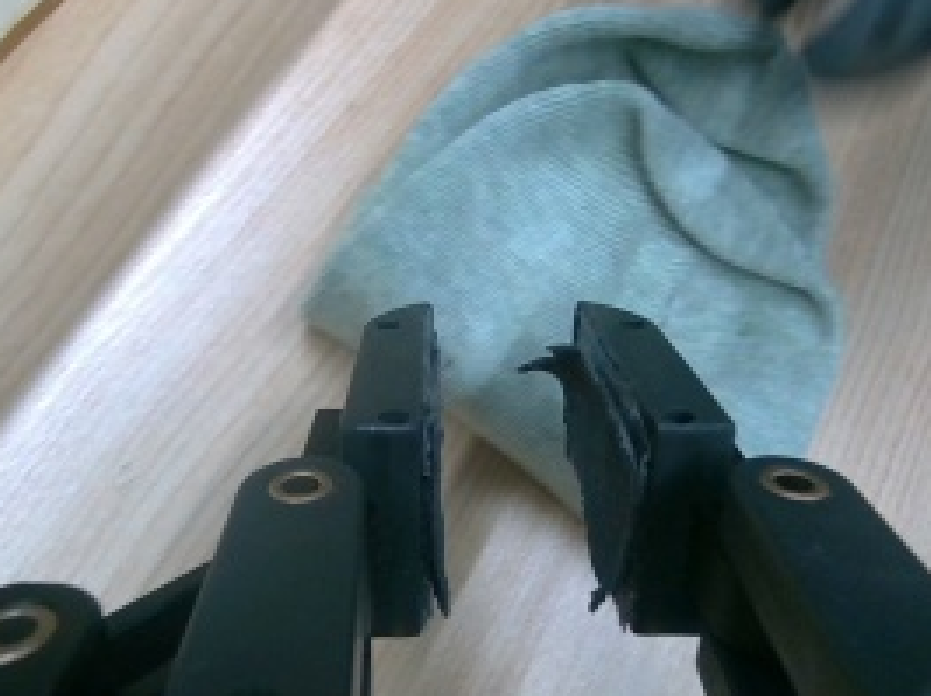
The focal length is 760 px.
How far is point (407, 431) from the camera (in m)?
0.073
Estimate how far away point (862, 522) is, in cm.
6.1
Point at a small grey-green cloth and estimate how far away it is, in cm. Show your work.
Position in the image: (607, 173)
Edges: (436, 102), (831, 381)
Size in the image = √((831 - 436)² + (381 - 102)²) = 484 px
Physical size ≈ 8.6 cm
Depth = focal length × physical size / size in the image = 760 × 8.6 / 484 = 13.5 cm
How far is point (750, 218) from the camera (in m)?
0.134
